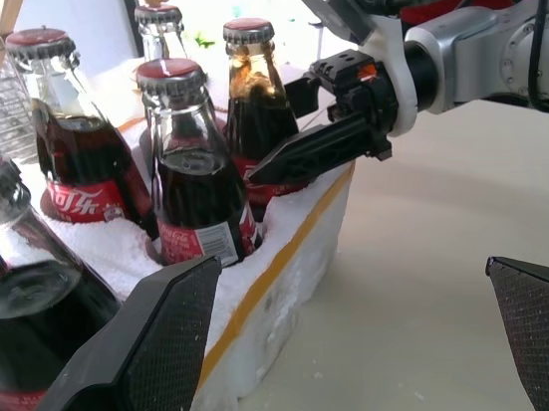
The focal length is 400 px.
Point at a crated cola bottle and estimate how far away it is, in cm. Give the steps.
Location: (262, 119)
Endpoints: (227, 125), (291, 109)
Span in pixels = √((291 − 227)² + (125 − 109)²) = 66 px
Real span ≈ 4.2 cm
Depth = focal length × real span ÷ span in pixels = 400 × 4.2 ÷ 66 = 25.5 cm
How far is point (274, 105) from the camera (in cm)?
23.7
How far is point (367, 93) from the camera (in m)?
0.226
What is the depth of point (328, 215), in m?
0.267
